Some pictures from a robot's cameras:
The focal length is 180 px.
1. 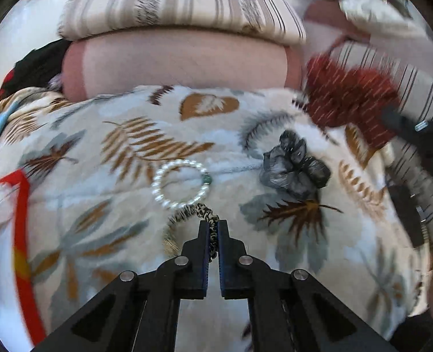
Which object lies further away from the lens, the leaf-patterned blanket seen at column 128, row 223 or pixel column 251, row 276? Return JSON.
{"estimate": "leaf-patterned blanket seen at column 128, row 223"}
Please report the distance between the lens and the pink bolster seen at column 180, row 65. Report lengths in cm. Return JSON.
{"estimate_cm": 40.0}
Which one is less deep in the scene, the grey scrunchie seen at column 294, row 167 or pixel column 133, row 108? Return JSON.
{"estimate": "grey scrunchie seen at column 294, row 167"}
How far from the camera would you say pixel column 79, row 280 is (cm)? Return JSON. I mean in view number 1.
{"estimate_cm": 10.3}
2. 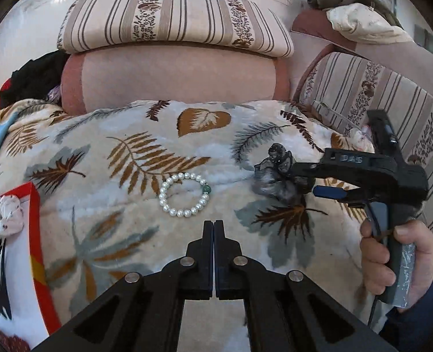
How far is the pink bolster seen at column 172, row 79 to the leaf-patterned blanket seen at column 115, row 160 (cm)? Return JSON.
{"estimate_cm": 31.3}
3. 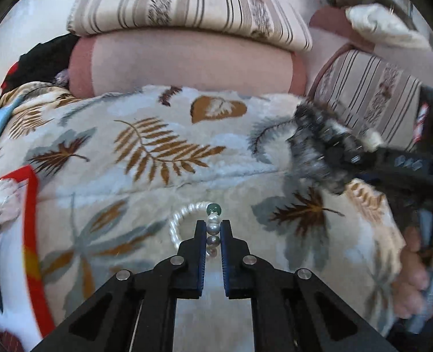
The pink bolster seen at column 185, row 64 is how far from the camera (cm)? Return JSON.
{"estimate_cm": 40.4}
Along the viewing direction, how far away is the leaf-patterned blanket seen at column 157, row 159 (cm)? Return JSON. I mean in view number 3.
{"estimate_cm": 22.6}
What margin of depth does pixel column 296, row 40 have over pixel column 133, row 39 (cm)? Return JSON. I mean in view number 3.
{"estimate_cm": 6.4}
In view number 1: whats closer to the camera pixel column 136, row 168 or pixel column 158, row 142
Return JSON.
{"estimate": "pixel column 136, row 168"}
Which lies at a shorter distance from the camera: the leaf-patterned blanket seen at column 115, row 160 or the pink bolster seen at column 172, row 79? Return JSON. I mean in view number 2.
{"estimate": "leaf-patterned blanket"}
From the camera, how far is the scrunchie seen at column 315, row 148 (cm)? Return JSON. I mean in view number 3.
{"estimate_cm": 15.2}
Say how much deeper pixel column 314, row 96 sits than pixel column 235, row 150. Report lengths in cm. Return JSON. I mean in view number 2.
{"estimate_cm": 21.9}
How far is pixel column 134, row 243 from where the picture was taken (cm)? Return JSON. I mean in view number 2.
{"estimate_cm": 16.8}
